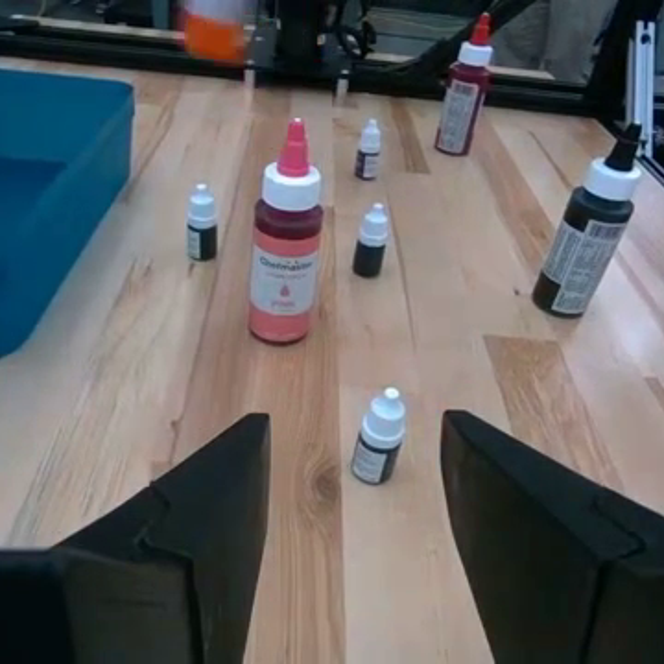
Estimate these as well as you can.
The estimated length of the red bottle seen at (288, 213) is 11.8 cm.
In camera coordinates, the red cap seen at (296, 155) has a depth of 28.2 cm.
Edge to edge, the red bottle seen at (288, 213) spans 3.2 cm.
